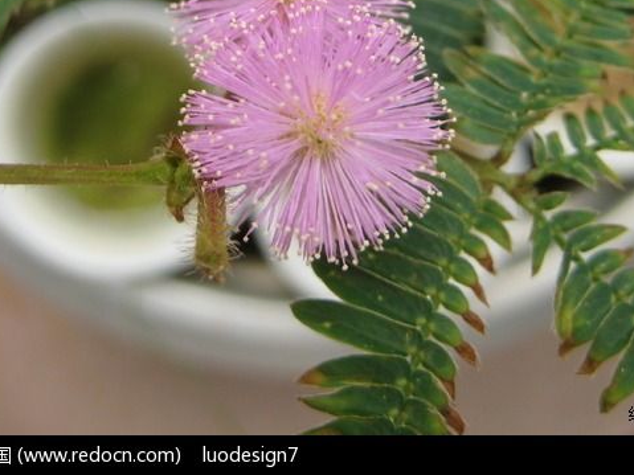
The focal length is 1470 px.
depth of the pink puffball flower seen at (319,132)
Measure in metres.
0.117 m
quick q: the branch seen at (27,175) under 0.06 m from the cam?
No
